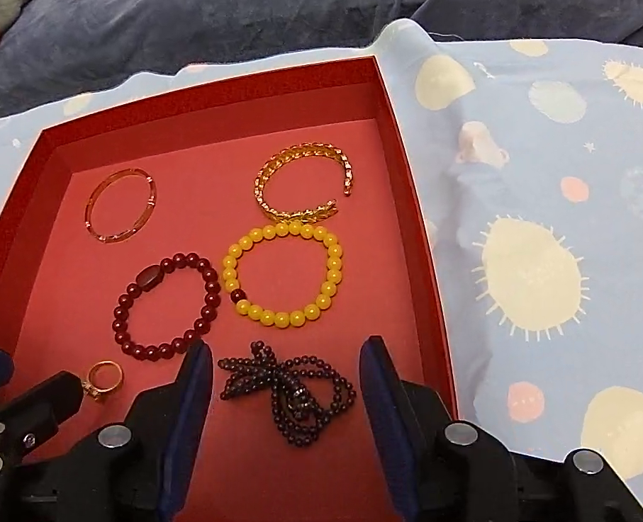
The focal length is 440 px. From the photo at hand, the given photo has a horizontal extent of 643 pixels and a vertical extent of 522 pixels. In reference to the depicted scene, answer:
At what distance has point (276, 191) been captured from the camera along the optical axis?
0.26m

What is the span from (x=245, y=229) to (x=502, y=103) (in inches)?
7.74

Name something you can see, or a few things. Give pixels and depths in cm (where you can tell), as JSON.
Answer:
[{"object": "yellow bead bracelet", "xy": [283, 275]}, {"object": "wide gold bracelet", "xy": [303, 188]}, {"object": "gold ring", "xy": [104, 380]}, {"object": "red tray", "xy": [424, 263], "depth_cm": 17.3}, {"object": "dark bead string", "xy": [288, 392]}, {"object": "thin gold bangle", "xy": [120, 205]}]

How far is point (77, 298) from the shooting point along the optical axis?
0.778 feet

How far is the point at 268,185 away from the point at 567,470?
0.23m

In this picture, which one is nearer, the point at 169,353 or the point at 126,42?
the point at 169,353

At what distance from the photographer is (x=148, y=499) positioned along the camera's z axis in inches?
2.56

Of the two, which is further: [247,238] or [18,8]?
[18,8]

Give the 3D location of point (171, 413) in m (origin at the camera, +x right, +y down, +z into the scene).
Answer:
(-0.032, 0.033, 0.087)

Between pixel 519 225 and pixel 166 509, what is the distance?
20.5 centimetres

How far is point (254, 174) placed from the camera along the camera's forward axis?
0.27 meters

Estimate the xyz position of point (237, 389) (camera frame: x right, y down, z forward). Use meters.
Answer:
(-0.037, 0.059, 0.193)

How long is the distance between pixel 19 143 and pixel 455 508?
458 millimetres

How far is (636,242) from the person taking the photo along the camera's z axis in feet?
0.68

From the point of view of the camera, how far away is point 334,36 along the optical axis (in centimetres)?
71.3

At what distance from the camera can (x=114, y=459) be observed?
2.69 inches

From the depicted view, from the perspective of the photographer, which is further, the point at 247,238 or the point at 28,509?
the point at 247,238

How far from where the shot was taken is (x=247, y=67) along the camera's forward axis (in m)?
0.34
